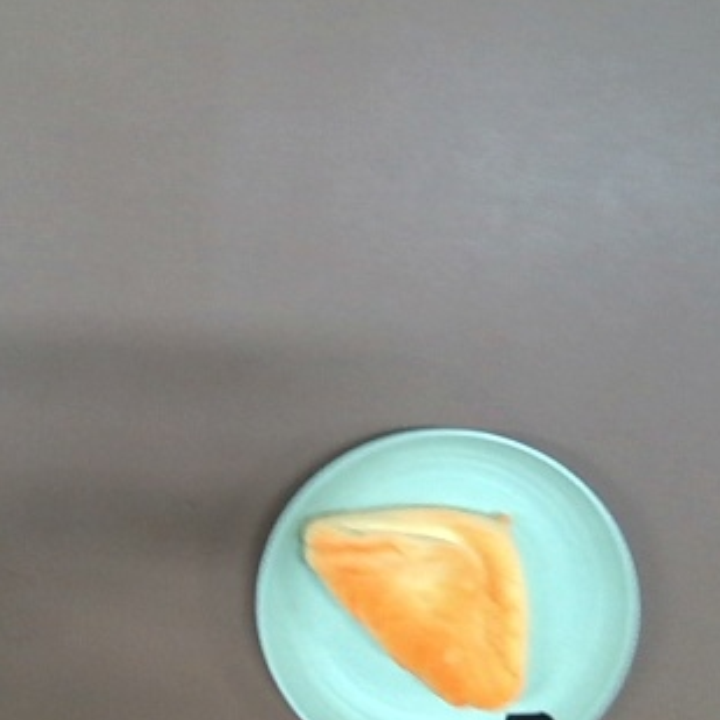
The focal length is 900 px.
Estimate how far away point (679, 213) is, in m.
0.459
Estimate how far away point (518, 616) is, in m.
0.473
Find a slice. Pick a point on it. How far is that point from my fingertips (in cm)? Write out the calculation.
Where the fingertips would meet: at (250, 713), depth ≈ 15.5 cm
Slice: at (427, 579), depth ≈ 45.7 cm
Ahead = object depth - fingertip depth = 45.7 - 15.5 = 30.2 cm
Right of the fingertips ≈ 7.1 cm
Down from the fingertips ≈ 3.5 cm
Straight-line distance = √(ahead² + right² + down²) = √(30.2² + 7.1² + 3.5²) = 31.2 cm
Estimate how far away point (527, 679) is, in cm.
49.2
